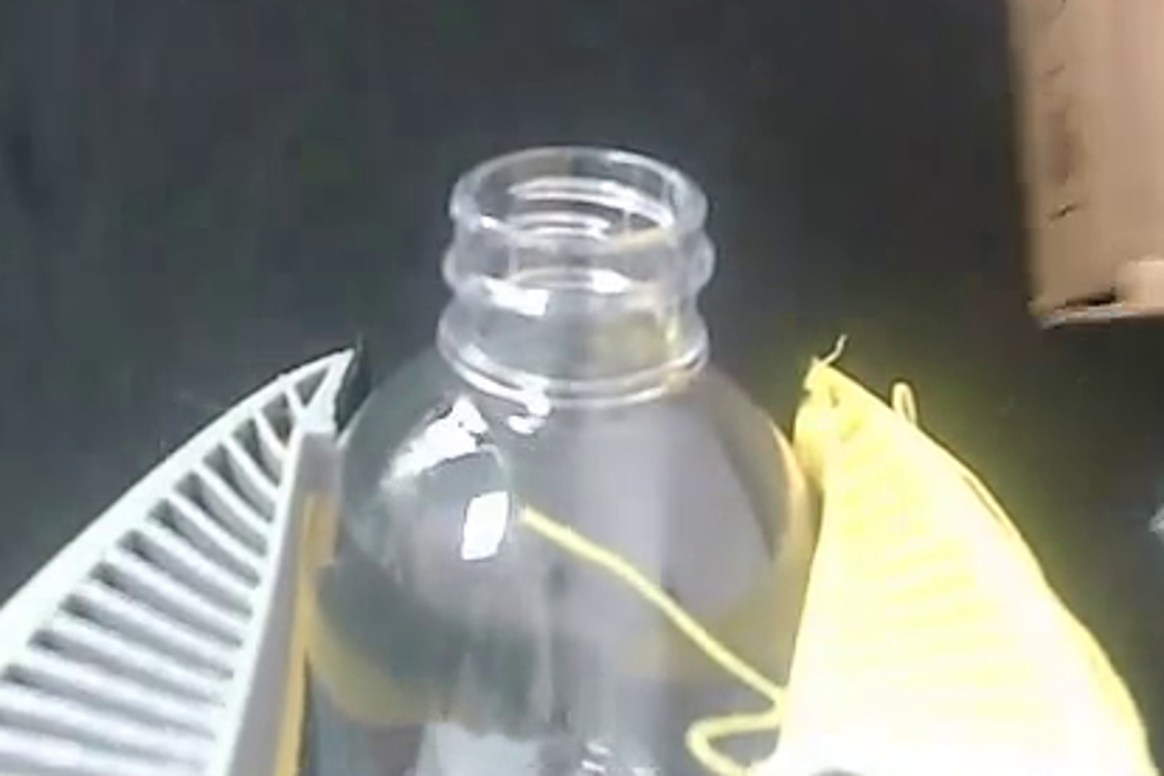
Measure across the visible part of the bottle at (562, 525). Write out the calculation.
Real span ≈ 4.1 cm
Edge pixels: (335, 525), (813, 525)
Span in pixels = 813 - 335 = 478 px
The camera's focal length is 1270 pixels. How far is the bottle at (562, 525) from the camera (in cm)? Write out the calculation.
Depth = focal length * real span / span in pixels = 1270 * 4.1 / 478 = 10.9 cm
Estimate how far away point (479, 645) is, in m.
0.10
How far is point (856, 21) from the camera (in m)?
0.24
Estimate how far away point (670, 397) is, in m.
0.11
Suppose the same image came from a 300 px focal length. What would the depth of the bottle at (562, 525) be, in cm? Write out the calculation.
Depth = focal length * real span / span in pixels = 300 * 4.1 / 478 = 2.6 cm
